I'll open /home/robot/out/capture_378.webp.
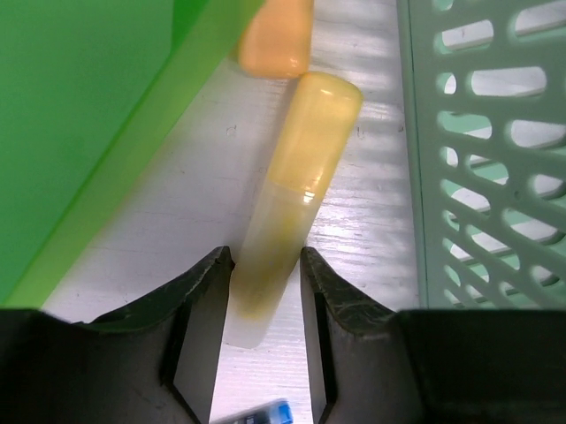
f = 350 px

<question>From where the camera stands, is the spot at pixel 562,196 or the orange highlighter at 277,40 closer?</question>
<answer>the orange highlighter at 277,40</answer>
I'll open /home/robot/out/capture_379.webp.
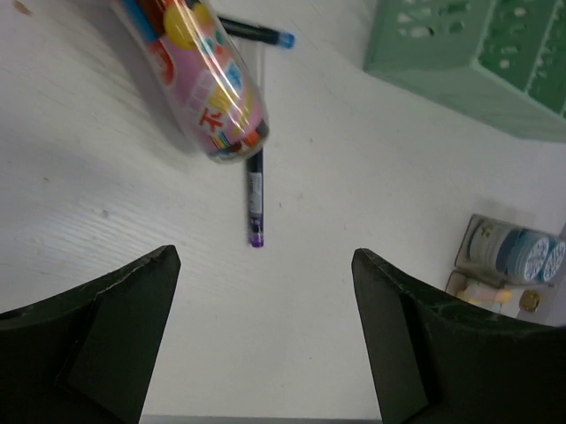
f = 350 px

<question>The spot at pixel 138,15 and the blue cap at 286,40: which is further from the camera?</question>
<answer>the blue cap at 286,40</answer>
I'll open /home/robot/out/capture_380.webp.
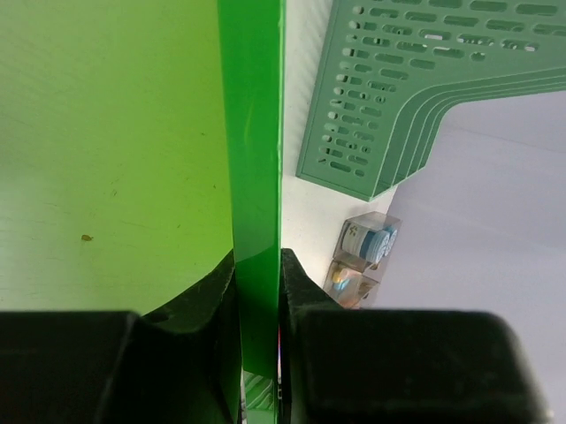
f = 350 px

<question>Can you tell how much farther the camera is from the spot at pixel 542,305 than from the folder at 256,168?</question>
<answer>76.2 centimetres</answer>
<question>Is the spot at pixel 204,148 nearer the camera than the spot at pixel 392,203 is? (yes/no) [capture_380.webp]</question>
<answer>yes</answer>
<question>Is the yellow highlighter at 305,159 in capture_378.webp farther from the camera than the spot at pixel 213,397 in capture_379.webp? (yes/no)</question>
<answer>no</answer>
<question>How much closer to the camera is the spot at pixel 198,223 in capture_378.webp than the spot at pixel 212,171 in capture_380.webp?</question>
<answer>12.5 centimetres</answer>
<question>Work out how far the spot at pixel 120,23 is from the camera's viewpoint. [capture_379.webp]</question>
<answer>17.8 centimetres</answer>
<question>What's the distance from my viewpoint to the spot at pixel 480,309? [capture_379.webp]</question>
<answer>8.2 centimetres</answer>
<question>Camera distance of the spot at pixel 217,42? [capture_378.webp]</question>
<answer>11.7 centimetres</answer>
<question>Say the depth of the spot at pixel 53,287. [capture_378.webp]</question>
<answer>14.5 centimetres</answer>
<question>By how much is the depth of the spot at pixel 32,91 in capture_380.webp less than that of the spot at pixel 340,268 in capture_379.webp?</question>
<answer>18.8 centimetres</answer>
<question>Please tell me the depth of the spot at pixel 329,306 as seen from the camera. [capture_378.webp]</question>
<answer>8.2 centimetres</answer>
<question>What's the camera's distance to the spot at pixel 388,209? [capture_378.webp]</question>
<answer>14.9 centimetres</answer>
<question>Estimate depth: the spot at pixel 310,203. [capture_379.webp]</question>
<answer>28.8 centimetres</answer>
